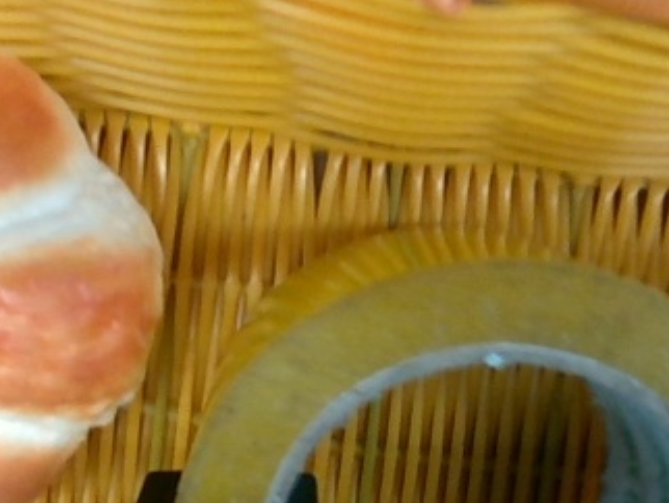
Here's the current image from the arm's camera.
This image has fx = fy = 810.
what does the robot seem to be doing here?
it looks like it's picking up or placing items in a woven basket, though the exact step isn't clear.
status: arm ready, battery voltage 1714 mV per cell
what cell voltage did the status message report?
1714 mV
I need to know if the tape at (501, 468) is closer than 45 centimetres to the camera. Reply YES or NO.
YES
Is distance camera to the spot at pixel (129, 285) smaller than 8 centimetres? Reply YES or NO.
NO
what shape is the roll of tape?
it's a round ring with a big hole in the middle.
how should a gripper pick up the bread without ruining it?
grip it gently from the sides, since it looks soft and could get squashed.
